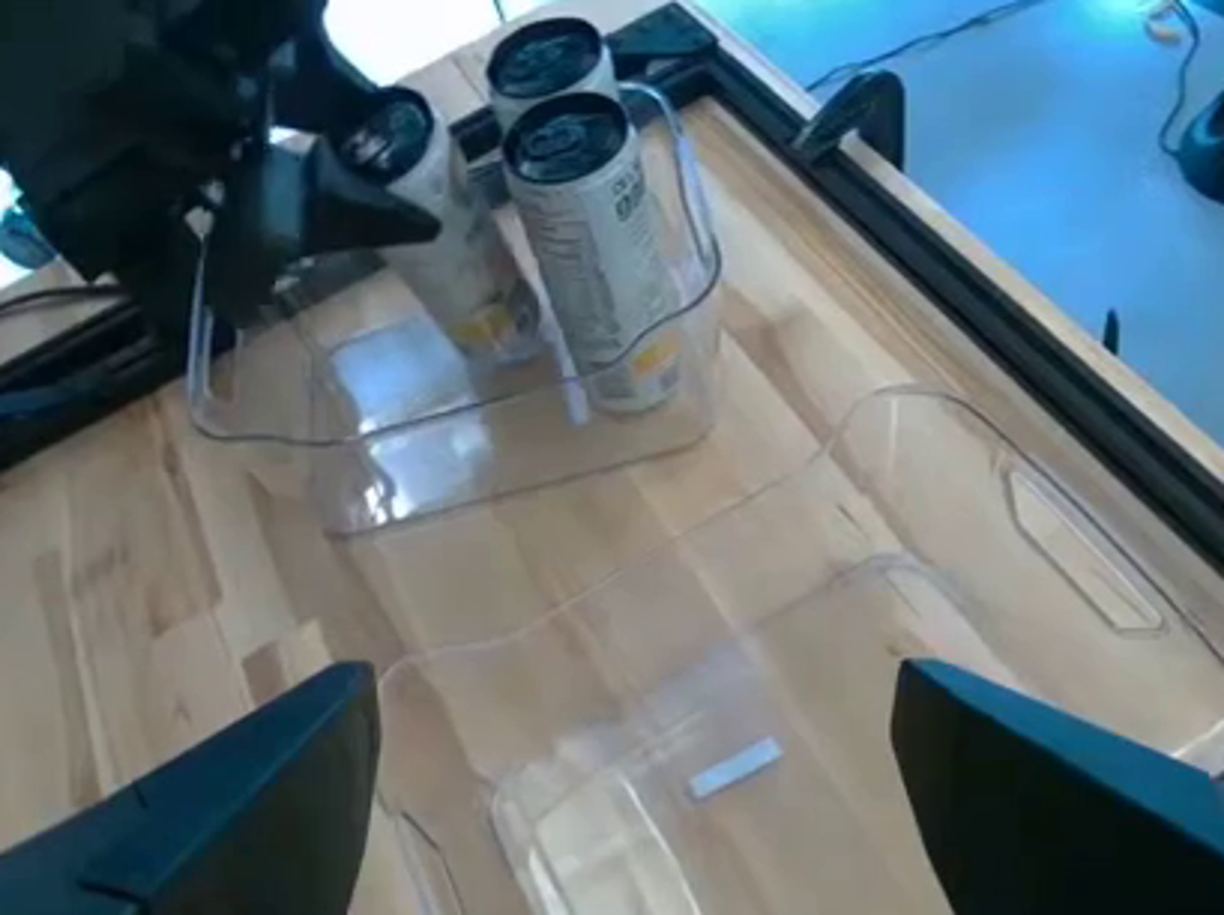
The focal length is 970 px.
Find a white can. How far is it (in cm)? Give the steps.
Position in the image: (549, 58)
Endpoints: (489, 83), (607, 51)
Size in the image = √((607 - 489)² + (83 - 51)²) = 122 px
Actual size ≈ 5.4 cm
Depth = focal length · actual size / size in the image = 970 · 5.4 / 122 = 42.9 cm
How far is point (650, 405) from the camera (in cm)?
51.3
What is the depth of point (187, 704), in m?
0.496
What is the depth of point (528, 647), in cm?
46.5
